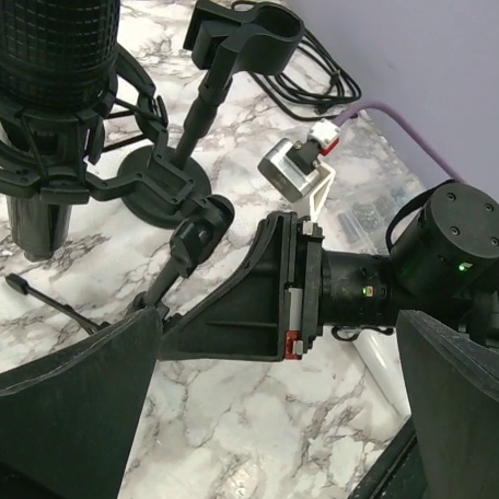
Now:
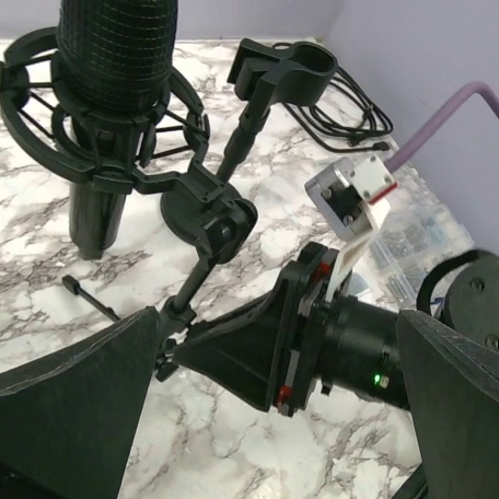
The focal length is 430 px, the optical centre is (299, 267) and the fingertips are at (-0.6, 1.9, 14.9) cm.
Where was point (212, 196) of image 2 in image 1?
[182, 195]
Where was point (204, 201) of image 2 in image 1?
[173, 203]
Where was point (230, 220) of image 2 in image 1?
[205, 221]
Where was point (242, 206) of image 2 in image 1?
[216, 203]
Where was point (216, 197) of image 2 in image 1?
[186, 196]
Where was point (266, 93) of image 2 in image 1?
[227, 61]
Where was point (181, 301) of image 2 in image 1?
[152, 297]
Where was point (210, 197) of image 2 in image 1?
[180, 197]
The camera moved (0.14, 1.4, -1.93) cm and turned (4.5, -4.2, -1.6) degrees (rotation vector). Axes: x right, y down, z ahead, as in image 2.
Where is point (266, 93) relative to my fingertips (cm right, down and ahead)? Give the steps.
Match in image 1: (227, 61)
Lens distortion: small
Corrected for the turn = (227, 61) rotated by (-4.5, 4.2, 1.6) degrees = (266, 101)
Shift in y = 101 - 93 = 8 px, too small to triangulate
Estimated depth ≈ 35.4 cm
Right of the camera = (x - centre x) · depth / focal length = (266 - 299) · 35.4 / 430 = -2.7 cm
Down from the camera = (y - centre y) · depth / focal length = (93 - 267) · 35.4 / 430 = -14.3 cm
From the fingertips = (right, down, depth) - fingertips = (-2.7, -14.3, 35.4) - (-0.6, 1.9, 14.9) = (-2.1, -16.2, 20.5) cm
Is that point where the fingertips would close? no
